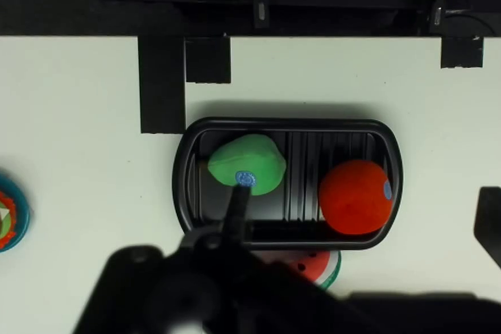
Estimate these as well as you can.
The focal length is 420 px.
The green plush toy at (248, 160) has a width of 0.072 metres.
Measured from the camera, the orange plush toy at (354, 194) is 0.423 metres away.
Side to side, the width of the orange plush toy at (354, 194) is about 0.077 metres.
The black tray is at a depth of 0.484 metres.
